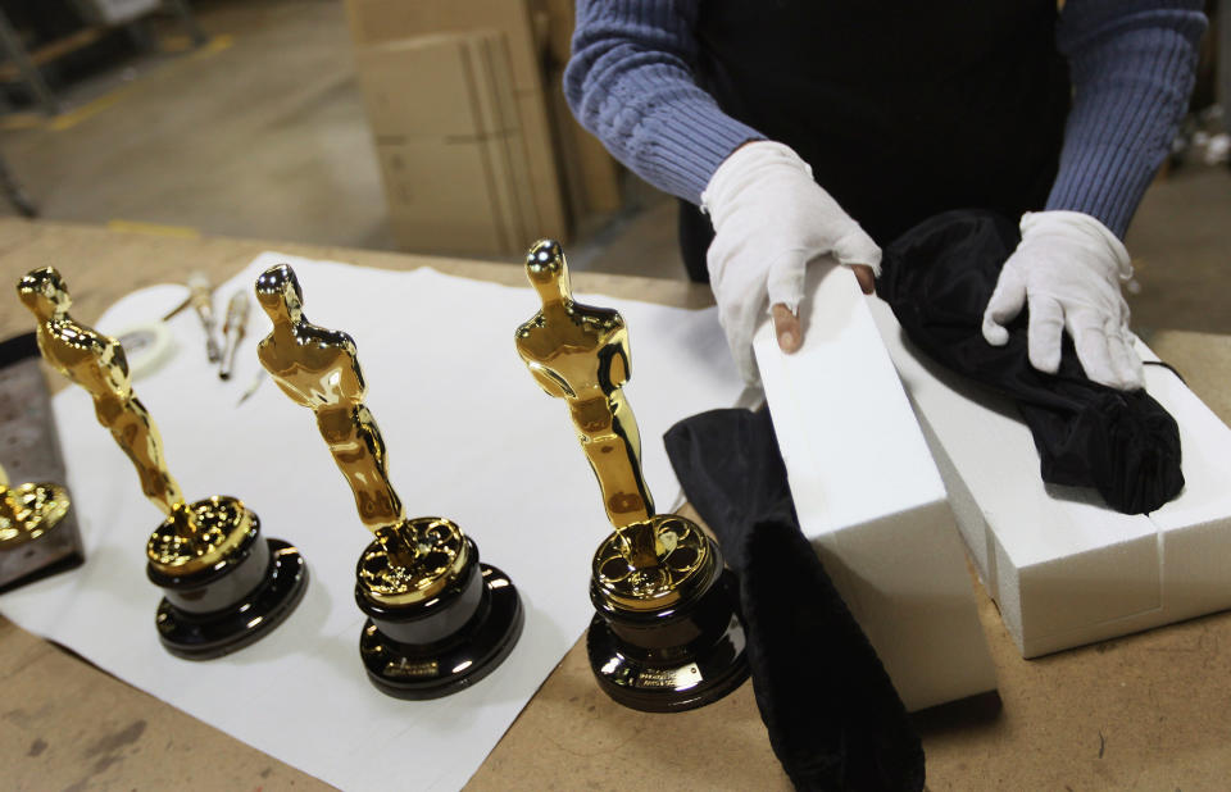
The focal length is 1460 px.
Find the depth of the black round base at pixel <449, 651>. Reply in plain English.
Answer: Roughly 44.1 in.
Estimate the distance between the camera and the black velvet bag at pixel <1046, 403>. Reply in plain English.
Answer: It's roughly 42.8 in from the lens.
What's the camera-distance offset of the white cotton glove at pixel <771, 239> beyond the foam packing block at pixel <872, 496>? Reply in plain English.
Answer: Depth difference is 9.6 in.
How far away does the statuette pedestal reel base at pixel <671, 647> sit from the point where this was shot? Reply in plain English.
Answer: Somewhere near 41.6 in.
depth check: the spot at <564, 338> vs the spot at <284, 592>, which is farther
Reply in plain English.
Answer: Farther: the spot at <284, 592>
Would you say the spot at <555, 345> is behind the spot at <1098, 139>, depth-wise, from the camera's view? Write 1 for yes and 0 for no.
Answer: 0
